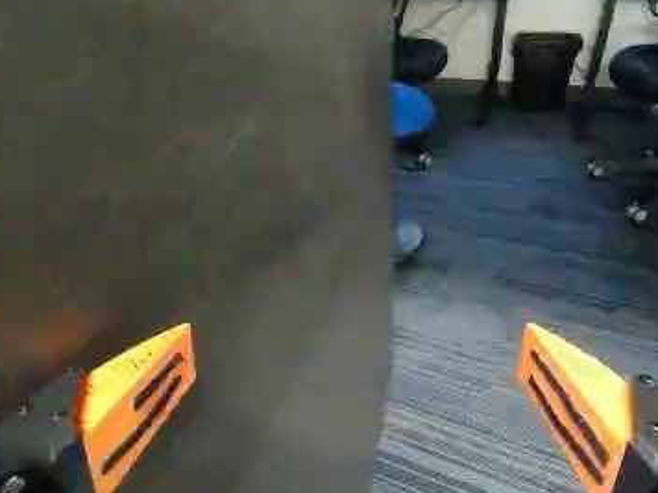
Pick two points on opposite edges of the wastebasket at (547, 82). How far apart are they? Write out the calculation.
Actual size: about 42.7 cm
Endpoints: (547, 34), (547, 109)
Apparent size = 109 - 34 = 75 px
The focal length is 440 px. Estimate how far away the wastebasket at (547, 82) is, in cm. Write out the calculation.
Distance = focal length * actual size / apparent size = 440 * 42.7 / 75 = 250.5 cm
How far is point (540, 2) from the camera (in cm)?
254.5
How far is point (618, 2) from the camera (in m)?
2.38
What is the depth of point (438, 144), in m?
2.39
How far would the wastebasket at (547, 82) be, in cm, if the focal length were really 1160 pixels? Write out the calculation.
Distance = focal length * actual size / apparent size = 1160 * 42.7 / 75 = 660.4 cm
